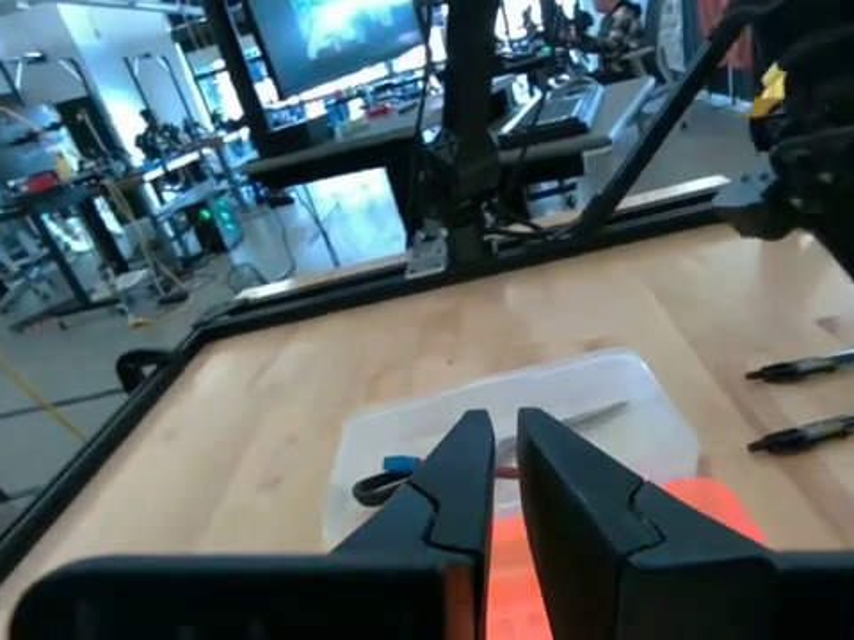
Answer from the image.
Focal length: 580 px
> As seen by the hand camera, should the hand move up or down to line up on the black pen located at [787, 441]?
Down.
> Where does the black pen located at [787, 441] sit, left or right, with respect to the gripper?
Right.
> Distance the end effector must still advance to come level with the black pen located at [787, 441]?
Approx. 19.9cm.
